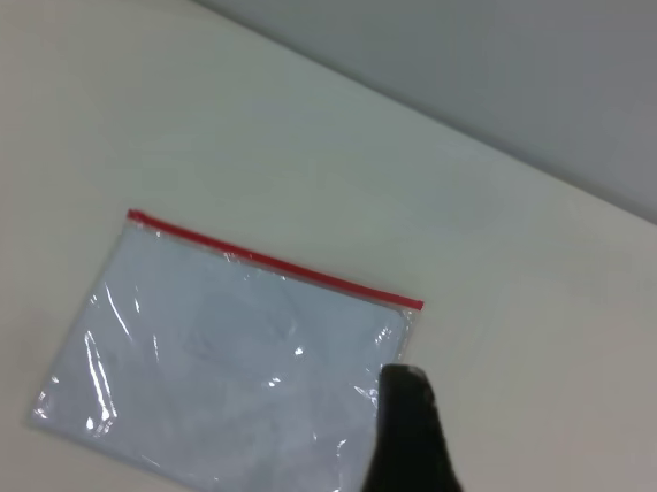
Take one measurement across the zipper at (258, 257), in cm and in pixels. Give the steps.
True span ~ 31.7 cm
Edge pixels: (128, 215), (420, 309)
Apparent span = sqrt((420 - 128)**2 + (309 - 215)**2) = 307 px
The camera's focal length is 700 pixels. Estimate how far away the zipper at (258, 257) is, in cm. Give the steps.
Distance = focal length * true span / apparent span = 700 * 31.7 / 307 = 72.3 cm
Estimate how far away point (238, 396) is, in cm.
65.6
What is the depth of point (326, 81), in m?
0.82
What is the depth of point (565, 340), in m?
0.67
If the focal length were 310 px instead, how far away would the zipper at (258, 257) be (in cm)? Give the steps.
Distance = focal length * true span / apparent span = 310 * 31.7 / 307 = 32.0 cm
